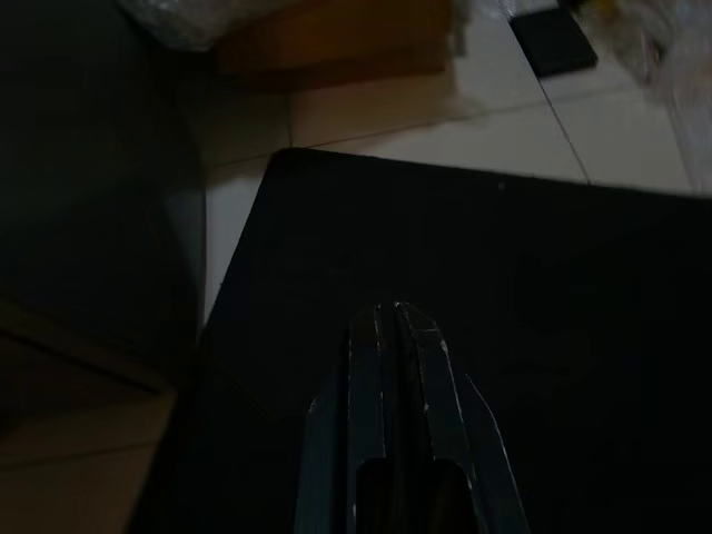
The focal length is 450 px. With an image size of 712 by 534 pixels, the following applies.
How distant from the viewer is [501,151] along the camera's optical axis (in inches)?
33.81

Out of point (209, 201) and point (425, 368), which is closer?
point (425, 368)

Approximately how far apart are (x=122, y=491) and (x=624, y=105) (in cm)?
113.6

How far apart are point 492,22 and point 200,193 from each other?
75.2 cm

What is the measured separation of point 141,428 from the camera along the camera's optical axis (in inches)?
28.92

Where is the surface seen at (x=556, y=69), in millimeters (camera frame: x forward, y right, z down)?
(913, 416, -405)

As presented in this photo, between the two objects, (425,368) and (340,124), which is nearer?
(425,368)

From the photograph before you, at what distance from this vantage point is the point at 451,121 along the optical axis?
90.6cm

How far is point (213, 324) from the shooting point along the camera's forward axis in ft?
2.546

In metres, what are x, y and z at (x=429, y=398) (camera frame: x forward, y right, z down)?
(0.072, 0.012, 0.022)

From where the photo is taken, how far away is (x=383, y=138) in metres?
0.911

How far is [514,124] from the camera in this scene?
2.893ft

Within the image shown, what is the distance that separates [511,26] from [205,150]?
2.417 ft

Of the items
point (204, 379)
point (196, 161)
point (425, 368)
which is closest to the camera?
point (425, 368)

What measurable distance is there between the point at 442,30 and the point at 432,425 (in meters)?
0.887

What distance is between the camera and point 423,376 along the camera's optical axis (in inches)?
3.00

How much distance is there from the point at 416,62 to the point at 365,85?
0.120 meters

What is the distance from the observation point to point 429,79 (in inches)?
37.85

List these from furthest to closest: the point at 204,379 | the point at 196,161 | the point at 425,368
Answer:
the point at 196,161, the point at 204,379, the point at 425,368

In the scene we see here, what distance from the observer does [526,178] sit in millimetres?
819

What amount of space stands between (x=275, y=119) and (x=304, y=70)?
119 mm

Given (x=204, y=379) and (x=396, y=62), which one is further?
(x=396, y=62)

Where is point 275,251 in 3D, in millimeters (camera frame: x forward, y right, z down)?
(819, -148, -24)
